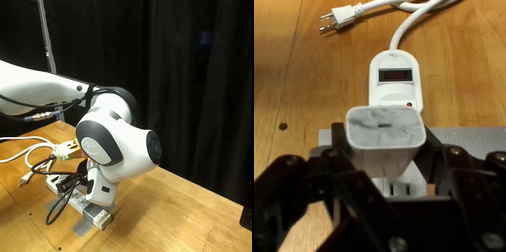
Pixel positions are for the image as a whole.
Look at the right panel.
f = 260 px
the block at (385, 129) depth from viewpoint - 14 cm
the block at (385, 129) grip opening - 4 cm
